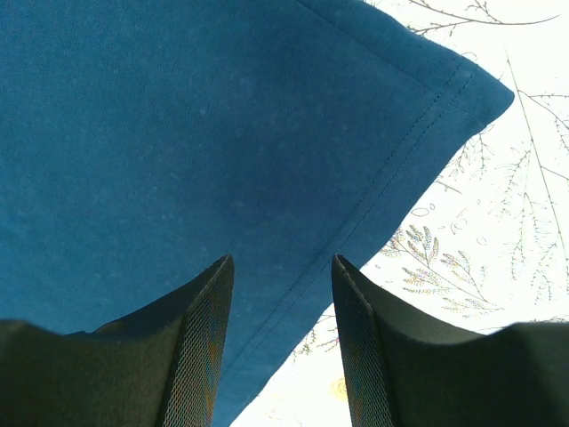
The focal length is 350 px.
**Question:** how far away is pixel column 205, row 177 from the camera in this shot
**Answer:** 162 mm, roughly.

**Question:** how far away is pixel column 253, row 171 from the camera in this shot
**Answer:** 161 mm, roughly.

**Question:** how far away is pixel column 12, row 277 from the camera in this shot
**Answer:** 189 mm, roughly.

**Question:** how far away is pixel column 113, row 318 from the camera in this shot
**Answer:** 204 mm, roughly.

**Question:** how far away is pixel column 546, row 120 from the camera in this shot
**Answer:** 152 mm, roughly.

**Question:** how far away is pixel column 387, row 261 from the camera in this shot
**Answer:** 188 mm, roughly.

